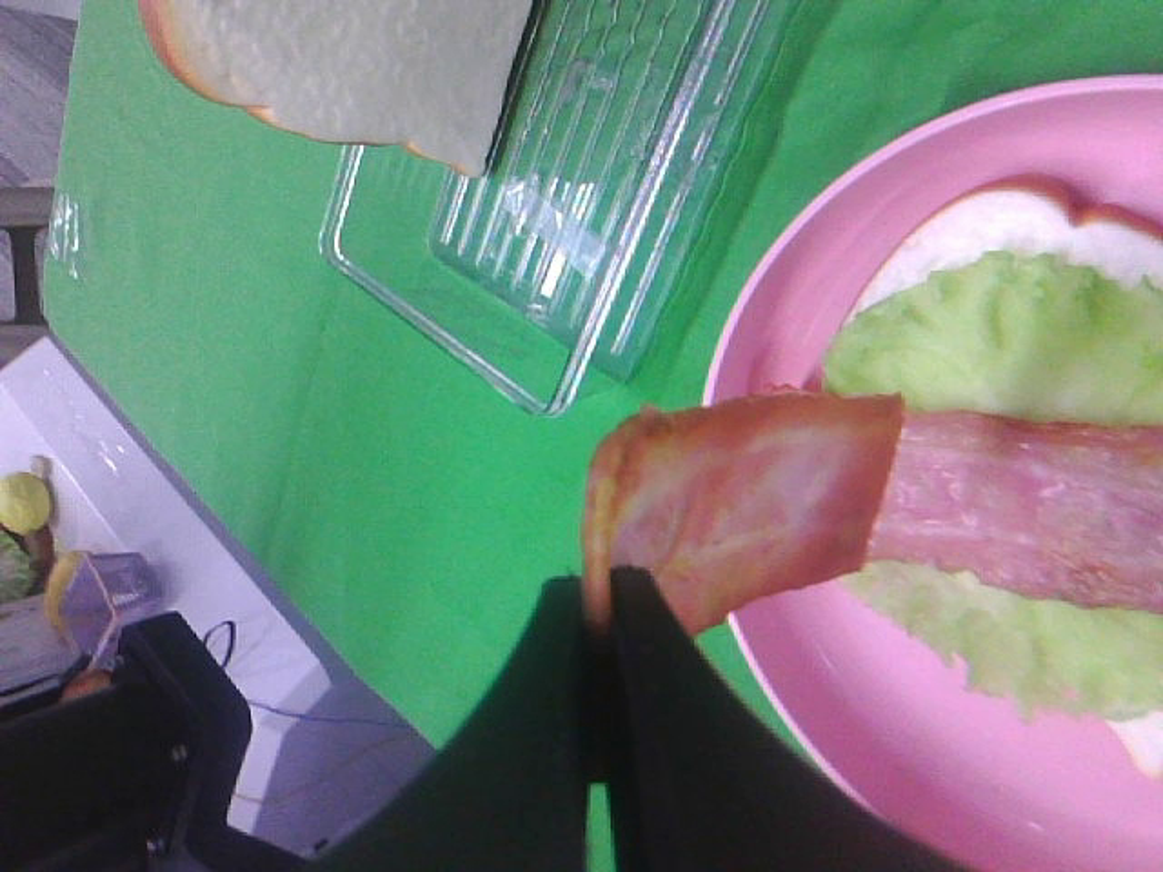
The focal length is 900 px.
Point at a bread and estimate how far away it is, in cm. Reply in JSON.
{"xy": [409, 73], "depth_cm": 31.5}
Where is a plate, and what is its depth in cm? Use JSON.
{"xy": [1007, 791], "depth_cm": 25.5}
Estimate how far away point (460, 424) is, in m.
0.39
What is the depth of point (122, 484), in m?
1.10
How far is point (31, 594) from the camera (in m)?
1.12
